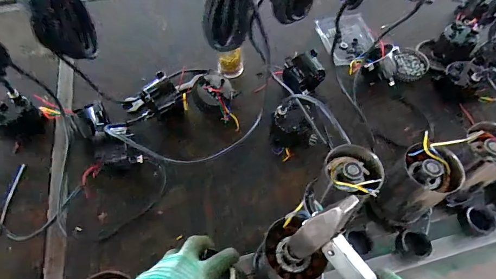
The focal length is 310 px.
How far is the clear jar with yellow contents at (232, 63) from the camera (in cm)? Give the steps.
Edges: (232, 50), (232, 78)
Actual size: about 7.5 cm
Apparent size = 78 - 50 = 28 px
Distance = focal length * actual size / apparent size = 310 * 7.5 / 28 = 83.0 cm
